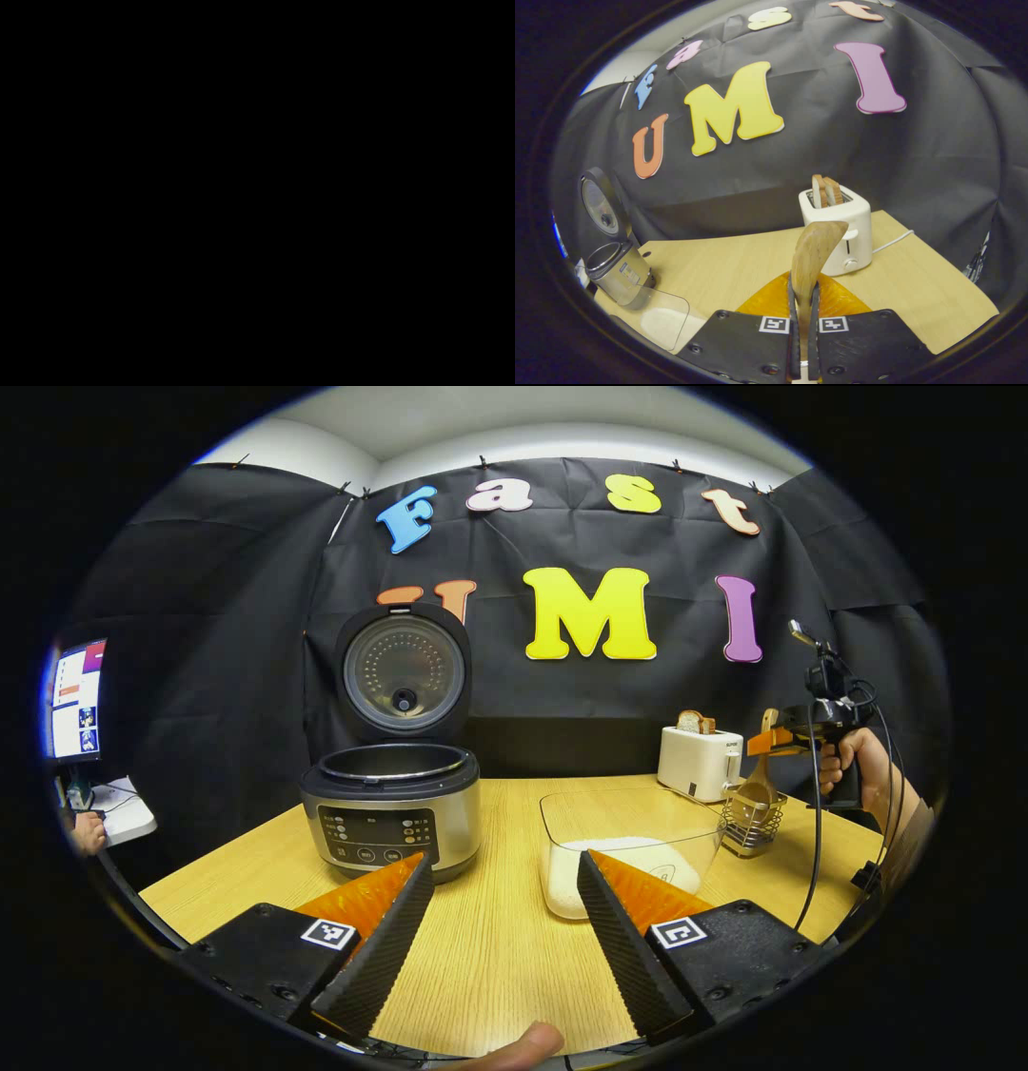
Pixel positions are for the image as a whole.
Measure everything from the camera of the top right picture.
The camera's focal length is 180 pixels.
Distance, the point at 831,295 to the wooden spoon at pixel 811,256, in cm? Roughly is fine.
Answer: Roughly 3 cm
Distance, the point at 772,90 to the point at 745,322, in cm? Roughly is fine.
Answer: Roughly 57 cm
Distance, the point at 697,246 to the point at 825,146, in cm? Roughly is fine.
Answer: Roughly 59 cm
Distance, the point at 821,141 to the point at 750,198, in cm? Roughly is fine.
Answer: Roughly 30 cm
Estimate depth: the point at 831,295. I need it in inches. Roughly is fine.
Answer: Roughly 3 in
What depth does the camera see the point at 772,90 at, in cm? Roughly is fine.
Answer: Roughly 45 cm
